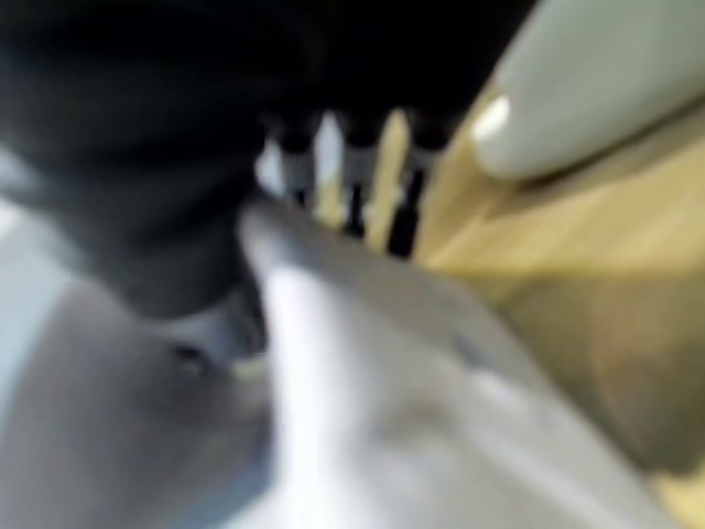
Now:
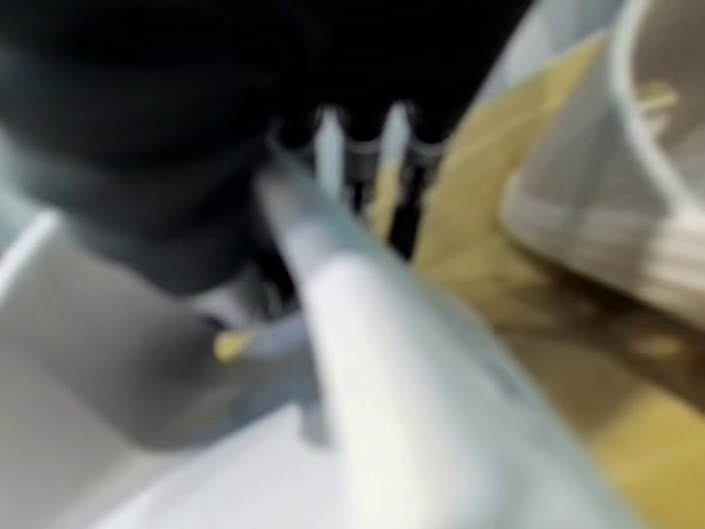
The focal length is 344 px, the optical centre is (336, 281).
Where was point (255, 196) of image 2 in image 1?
on the gripper
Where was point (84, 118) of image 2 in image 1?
on the gripper
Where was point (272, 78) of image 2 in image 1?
on the gripper
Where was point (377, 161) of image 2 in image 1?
on the gripper
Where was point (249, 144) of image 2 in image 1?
on the gripper
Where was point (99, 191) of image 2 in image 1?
on the gripper
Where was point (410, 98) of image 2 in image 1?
on the gripper
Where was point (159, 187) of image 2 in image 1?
on the gripper
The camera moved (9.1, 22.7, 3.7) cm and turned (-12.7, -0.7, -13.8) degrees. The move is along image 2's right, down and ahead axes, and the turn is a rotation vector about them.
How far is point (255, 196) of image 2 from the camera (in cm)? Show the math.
Same point in image 1: it moves with the camera, so can't triangulate
Depth ≈ 7.6 cm
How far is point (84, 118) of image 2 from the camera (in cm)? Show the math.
Same point in image 1: it moves with the camera, so can't triangulate
Depth ≈ 5.2 cm
